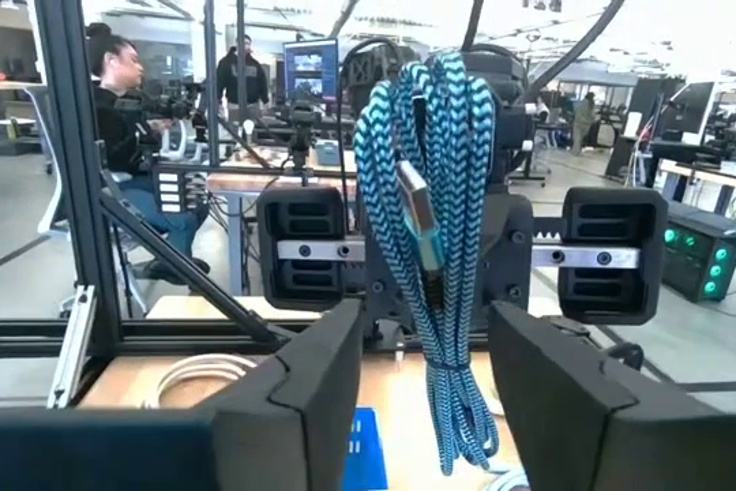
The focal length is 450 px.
> Quick one: fingertip distance to the blue basket located at x=364, y=463?
[a] 0.38 m
[b] 0.18 m
[c] 0.82 m
[d] 0.08 m
[a] 0.38 m
